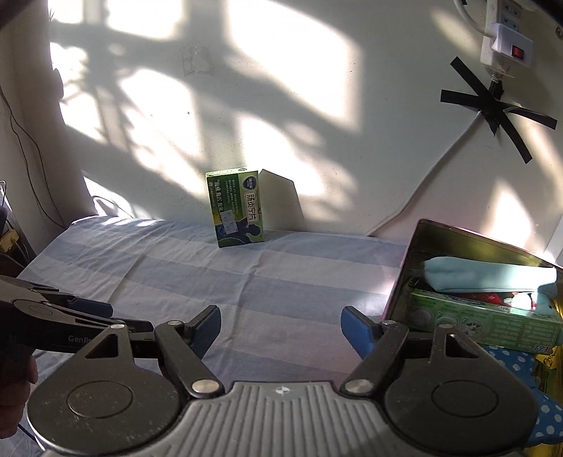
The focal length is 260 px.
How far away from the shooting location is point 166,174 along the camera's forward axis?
0.44 metres

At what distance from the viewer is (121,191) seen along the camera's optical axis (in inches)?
19.39

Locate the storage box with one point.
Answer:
(405, 274)

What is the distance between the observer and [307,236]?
1.456ft

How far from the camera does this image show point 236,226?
0.41 meters

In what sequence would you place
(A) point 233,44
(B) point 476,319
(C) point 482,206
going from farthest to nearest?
(C) point 482,206 > (A) point 233,44 > (B) point 476,319

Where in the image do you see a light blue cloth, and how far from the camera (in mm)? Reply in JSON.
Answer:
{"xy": [486, 274], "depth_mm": 239}

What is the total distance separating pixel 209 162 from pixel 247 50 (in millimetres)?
199

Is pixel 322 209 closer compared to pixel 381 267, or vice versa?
pixel 381 267

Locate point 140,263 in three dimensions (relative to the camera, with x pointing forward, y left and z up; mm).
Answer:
(402, 252, -29)

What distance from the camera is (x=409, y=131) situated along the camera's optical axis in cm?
31.0

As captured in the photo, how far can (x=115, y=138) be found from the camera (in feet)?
1.33

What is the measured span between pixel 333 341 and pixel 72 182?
0.71m

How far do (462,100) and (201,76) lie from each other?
14.78 inches

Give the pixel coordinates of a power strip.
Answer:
[505, 35]

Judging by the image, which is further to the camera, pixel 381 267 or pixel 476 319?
pixel 381 267

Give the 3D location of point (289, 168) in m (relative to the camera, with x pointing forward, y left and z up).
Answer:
(0.391, -0.006, 0.122)

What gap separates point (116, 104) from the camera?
355 mm

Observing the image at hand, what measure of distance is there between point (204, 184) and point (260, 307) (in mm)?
249

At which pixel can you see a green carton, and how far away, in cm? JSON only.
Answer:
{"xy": [482, 323], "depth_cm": 21.4}

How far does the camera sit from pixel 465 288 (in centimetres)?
25.0

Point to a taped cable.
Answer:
(493, 105)
